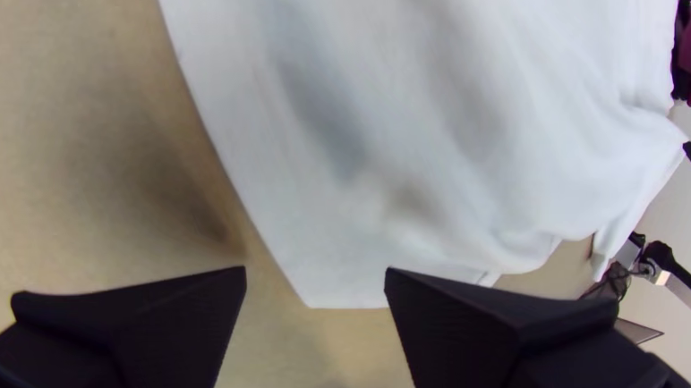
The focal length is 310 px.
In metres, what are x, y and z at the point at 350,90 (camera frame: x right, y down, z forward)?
(0.002, -0.036, 0.104)

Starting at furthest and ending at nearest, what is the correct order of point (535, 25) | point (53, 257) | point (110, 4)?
point (535, 25)
point (53, 257)
point (110, 4)

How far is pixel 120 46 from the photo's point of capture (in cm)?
6.7

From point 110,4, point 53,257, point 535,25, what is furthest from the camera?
point 535,25

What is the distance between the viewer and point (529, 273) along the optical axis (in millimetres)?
247

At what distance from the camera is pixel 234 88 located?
8.9 centimetres

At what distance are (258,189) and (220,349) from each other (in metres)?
0.058

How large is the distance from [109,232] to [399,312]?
110mm

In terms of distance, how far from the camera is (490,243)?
173 mm

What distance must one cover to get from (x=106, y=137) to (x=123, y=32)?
35 mm

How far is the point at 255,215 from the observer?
11.4 centimetres

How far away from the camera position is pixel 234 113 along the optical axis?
0.305 ft

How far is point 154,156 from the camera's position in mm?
88

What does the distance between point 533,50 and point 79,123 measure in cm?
19.7

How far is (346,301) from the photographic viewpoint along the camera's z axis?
0.158m

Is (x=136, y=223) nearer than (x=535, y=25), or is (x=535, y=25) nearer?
(x=136, y=223)

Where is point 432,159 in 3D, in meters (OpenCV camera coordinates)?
(0.038, -0.015, 0.130)

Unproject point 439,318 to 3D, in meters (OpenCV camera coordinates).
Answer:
(0.023, 0.030, 0.068)

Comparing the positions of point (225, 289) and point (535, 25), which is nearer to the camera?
point (225, 289)

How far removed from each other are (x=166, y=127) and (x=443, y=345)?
0.102m

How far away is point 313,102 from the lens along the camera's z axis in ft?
0.333

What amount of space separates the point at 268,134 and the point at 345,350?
0.496 ft

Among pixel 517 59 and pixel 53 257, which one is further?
pixel 517 59
